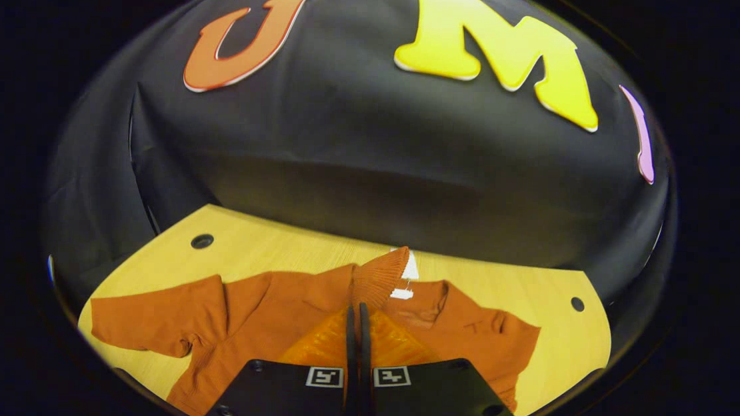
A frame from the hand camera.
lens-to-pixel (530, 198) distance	30 centimeters
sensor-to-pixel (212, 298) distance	23 centimeters
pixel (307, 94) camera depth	28 centimeters
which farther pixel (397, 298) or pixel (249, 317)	pixel (397, 298)
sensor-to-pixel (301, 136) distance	31 centimeters
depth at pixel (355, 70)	25 centimeters
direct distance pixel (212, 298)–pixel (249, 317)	7 centimeters
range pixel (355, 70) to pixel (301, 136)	15 centimeters
